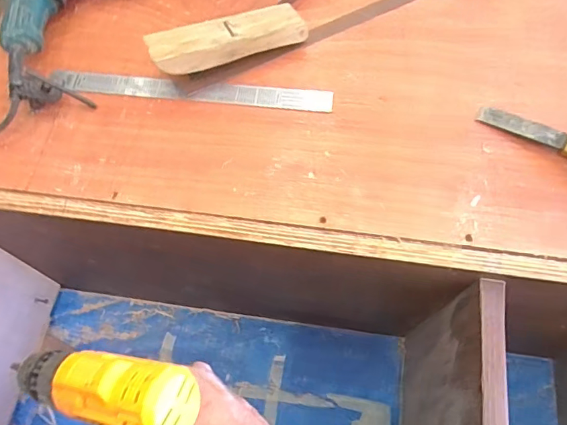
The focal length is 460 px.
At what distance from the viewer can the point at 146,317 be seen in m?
0.742

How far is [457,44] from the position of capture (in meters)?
0.539

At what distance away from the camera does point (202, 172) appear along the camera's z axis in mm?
474

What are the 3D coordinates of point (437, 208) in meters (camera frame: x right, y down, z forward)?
(0.153, -0.004, 0.454)

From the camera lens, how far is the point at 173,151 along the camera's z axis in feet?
1.596

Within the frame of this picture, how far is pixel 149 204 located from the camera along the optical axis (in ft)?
1.515

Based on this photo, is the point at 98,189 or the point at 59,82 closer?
the point at 98,189

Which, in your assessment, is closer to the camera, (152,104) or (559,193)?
(559,193)

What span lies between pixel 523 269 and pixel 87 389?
38.6 centimetres

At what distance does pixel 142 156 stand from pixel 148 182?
34 mm

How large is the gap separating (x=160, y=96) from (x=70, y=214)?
165mm

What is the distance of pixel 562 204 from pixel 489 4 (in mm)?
268

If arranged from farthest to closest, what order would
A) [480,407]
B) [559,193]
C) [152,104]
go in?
[152,104]
[559,193]
[480,407]

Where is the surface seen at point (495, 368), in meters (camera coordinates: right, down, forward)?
(0.189, 0.139, 0.407)

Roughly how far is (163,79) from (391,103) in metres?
0.260

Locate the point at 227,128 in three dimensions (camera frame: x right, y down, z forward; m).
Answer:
(-0.062, -0.093, 0.500)

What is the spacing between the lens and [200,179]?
471 millimetres

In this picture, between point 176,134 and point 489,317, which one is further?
point 176,134

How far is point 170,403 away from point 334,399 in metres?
0.446

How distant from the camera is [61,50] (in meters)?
0.538

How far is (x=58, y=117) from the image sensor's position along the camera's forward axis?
50.3 cm

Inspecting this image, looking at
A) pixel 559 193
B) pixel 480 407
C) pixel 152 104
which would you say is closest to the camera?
pixel 480 407

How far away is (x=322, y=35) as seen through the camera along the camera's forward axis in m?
0.548
